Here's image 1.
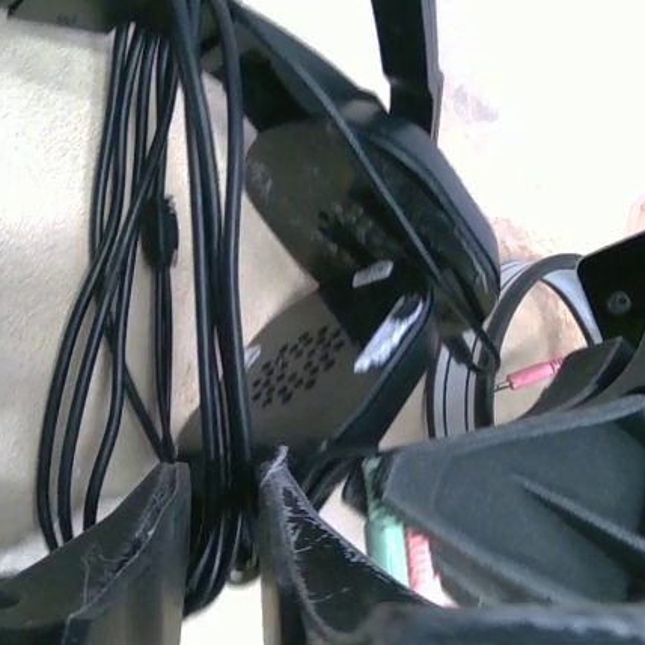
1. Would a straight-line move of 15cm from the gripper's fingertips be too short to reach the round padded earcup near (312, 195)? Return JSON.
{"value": false}
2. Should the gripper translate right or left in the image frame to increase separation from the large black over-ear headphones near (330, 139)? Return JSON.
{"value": "left"}
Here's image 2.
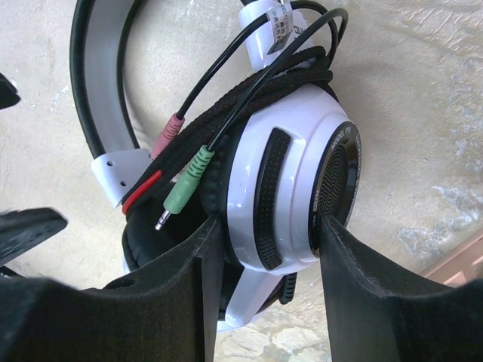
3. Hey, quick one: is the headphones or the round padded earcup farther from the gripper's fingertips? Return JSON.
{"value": "round padded earcup"}
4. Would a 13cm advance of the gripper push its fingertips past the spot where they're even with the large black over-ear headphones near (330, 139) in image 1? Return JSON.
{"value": true}
